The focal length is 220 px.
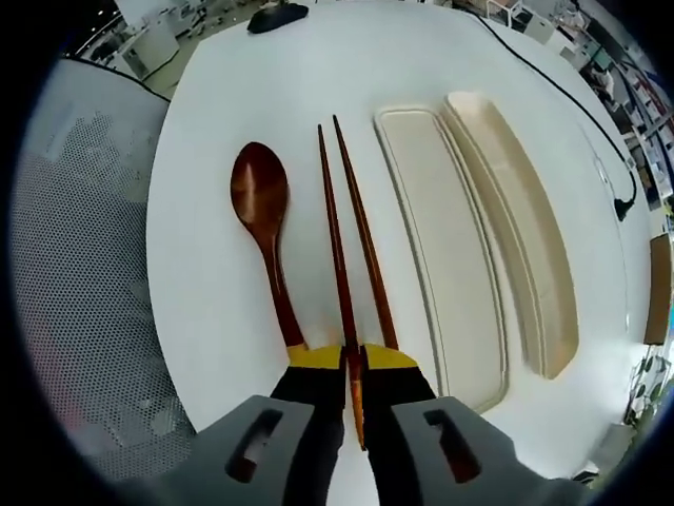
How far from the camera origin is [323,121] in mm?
153

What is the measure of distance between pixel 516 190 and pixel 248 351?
228 mm

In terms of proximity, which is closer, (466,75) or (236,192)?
(236,192)

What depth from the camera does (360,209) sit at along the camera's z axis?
0.137 metres

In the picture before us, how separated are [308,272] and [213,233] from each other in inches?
2.94

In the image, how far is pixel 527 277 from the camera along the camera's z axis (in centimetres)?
12.4

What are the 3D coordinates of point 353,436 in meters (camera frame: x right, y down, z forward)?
(0.003, 0.128, 0.108)

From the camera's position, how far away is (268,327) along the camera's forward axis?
12.4 cm

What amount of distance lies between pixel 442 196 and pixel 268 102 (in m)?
0.166

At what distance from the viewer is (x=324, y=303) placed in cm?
12.7

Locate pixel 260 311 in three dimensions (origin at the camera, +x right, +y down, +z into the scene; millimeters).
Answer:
(-54, 41, 126)

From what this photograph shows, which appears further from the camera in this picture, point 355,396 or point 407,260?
point 407,260

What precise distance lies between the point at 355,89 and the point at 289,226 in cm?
13.5

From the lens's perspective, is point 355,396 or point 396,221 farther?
point 396,221

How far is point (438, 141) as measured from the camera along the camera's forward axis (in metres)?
0.149

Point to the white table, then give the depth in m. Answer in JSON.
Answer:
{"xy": [211, 264], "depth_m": 0.131}

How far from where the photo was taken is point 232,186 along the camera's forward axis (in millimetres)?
129

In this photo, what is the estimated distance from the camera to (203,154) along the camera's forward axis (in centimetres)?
14.9
